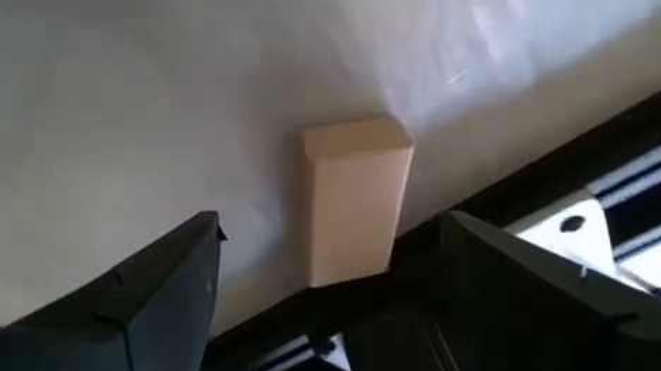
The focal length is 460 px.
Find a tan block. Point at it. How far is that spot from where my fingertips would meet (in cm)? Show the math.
Where the fingertips would meet: pixel (326, 239), depth ~ 10.9 cm
Tan block: pixel (359, 151), depth ~ 12.6 cm
Ahead = object depth - fingertip depth = 12.6 - 10.9 = 1.7 cm
Right of the fingertips ~ 1.1 cm
Down from the fingertips ~ -2.1 cm
Distance = sqrt(ahead**2 + right**2 + down**2) = sqrt(1.7**2 + 1.1**2 + (-2.1)**2) = 2.9 cm
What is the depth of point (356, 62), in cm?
12.8
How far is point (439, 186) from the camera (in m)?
0.170
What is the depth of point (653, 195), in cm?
17.3
